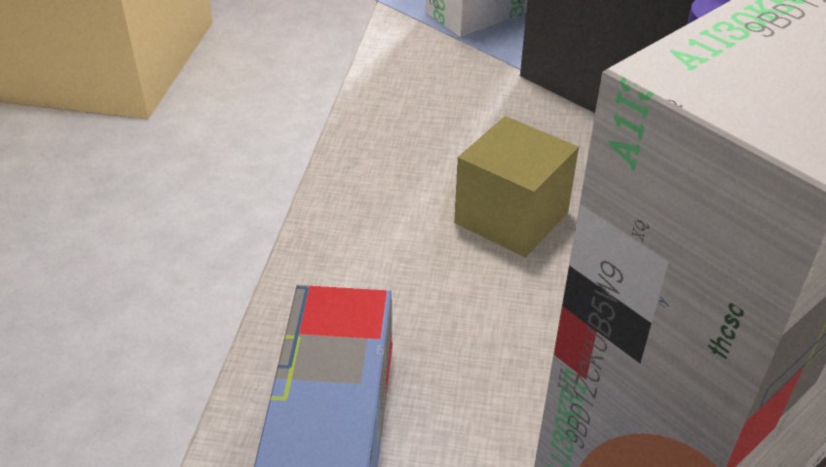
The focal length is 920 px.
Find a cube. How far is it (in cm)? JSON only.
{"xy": [514, 185], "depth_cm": 43.1}
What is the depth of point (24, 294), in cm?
157.0
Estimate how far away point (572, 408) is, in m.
0.267
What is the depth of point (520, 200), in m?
0.434
